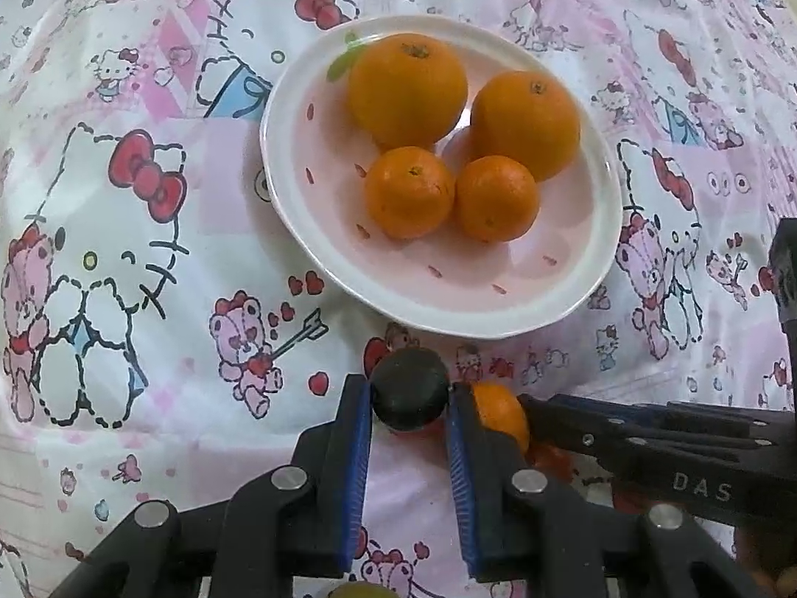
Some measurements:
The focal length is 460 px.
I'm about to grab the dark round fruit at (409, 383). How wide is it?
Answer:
That'd be about 2.1 centimetres.
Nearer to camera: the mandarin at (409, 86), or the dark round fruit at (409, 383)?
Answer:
The dark round fruit is closer to the camera.
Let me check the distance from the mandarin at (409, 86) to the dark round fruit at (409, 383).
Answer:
They're about 14.4 centimetres apart.
